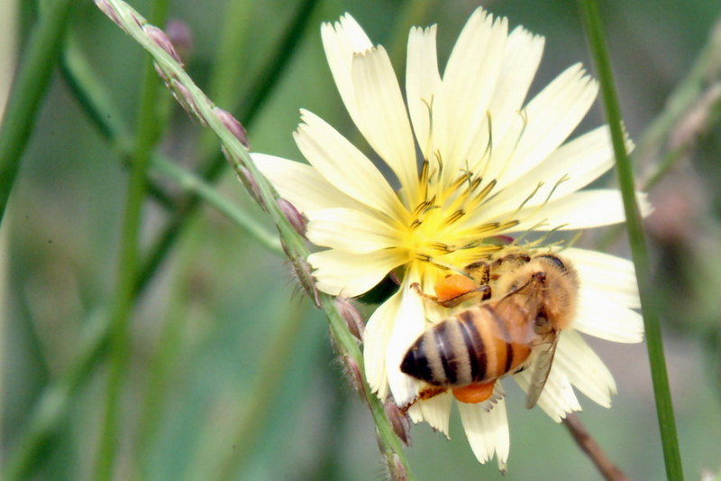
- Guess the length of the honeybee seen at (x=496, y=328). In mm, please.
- Approx. 11 millimetres
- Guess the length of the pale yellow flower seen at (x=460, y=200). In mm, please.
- Approx. 25 millimetres
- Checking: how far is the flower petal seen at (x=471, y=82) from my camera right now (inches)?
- Approx. 2.6 inches
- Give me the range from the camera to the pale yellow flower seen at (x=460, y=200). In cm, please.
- Approx. 7.0 centimetres
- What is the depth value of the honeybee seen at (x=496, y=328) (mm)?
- Approx. 64 millimetres
